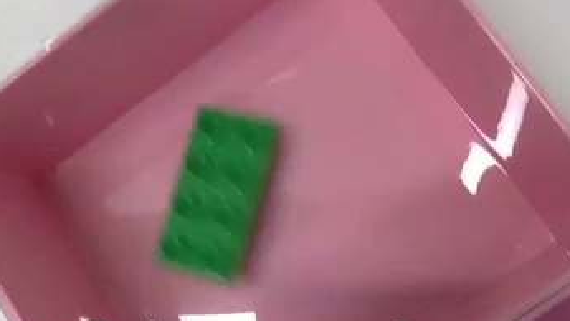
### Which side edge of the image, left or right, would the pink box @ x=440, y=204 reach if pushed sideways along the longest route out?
left

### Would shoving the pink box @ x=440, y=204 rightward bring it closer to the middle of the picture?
no

